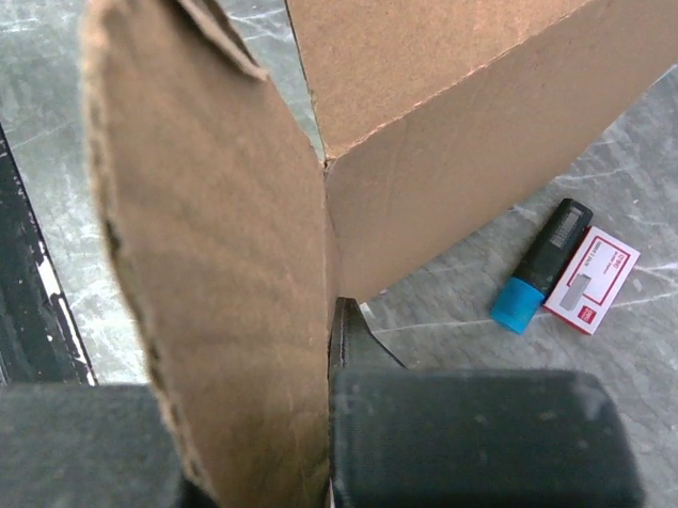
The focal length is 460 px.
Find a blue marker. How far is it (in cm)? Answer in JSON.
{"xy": [539, 270], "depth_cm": 32.3}
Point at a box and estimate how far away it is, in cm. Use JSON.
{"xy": [601, 263], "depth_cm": 32.1}
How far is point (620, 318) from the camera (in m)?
0.328
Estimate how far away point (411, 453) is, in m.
0.031
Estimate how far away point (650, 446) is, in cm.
31.0
